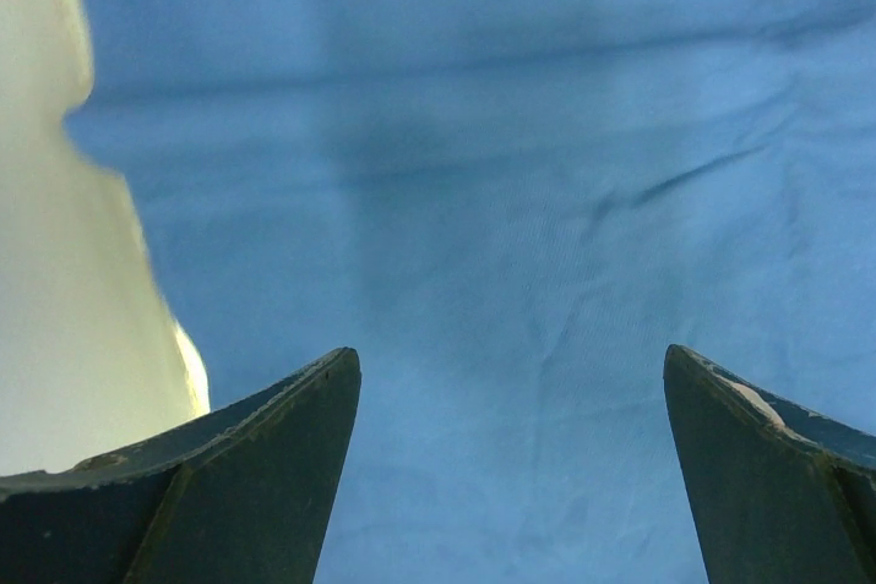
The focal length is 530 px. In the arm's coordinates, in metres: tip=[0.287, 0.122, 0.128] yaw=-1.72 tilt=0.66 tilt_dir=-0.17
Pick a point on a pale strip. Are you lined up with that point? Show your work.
Pale strip: at (49, 241)
Going straight down, the gripper lands at: (506, 281)
Error right in the image ≈ -0.206 m
Error up in the image ≈ 0.023 m
Image right, in the arm's axes = (cos(yaw), sin(yaw)) = (cos(-1.72), sin(-1.72)) = (-0.149, -0.989)
Image up, in the arm's axes = (-sin(yaw), cos(yaw)) = (0.989, -0.149)
Move = error right * image right + error up * image up = -0.206 * (-0.149, -0.989) + 0.023 * (0.989, -0.149) = (0.053, 0.200) m
Target = tip + move = (0.287, 0.122) + (0.053, 0.200) = (0.340, 0.322) m
Distance to move = sqrt(0.053^2 + 0.200^2) = 0.207 m
Lined up (within 0.02 m)? 0.207 >= 0.02, so no
